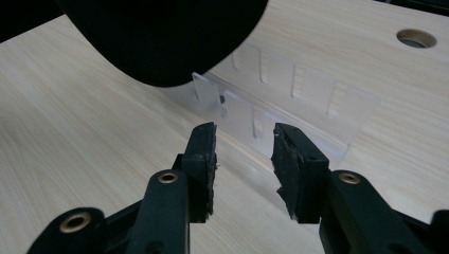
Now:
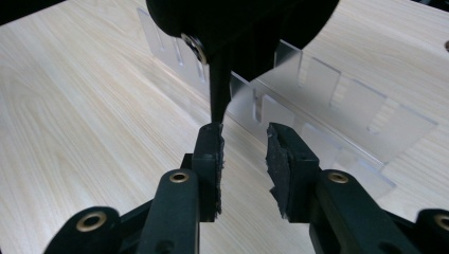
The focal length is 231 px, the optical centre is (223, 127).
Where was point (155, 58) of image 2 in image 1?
hidden
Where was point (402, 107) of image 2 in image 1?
[350, 89]
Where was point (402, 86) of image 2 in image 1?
[361, 74]
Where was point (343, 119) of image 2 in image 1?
[305, 107]
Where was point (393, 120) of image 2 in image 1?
[345, 102]
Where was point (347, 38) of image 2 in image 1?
[309, 36]
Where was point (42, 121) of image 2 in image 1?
[21, 139]
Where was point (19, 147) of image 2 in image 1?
out of view
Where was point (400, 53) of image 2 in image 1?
[358, 45]
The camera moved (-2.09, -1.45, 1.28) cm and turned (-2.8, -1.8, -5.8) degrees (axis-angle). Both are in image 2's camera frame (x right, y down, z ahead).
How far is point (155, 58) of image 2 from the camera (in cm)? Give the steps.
In image 1: hidden, so can't triangulate
Estimated depth ≈ 31.3 cm
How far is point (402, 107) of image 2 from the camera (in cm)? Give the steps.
In image 1: (350, 89)
Lens distortion: small
With the camera's turn undone = (350, 89) rotated by (2.8, 1.8, 5.8) degrees = (365, 90)
Parallax in x = 365 − 402 = -37 px
Pixels from centre = 365 − 223 = 142 px
Depth = (focal length × move right − pixels from centre × move ahead) / parallax = (231 × (-2.09) − 142 × 1.28) / (-37) = (-482.79 − 181.76) / (-37) = -664.55 / (-37) = 18.0 cm
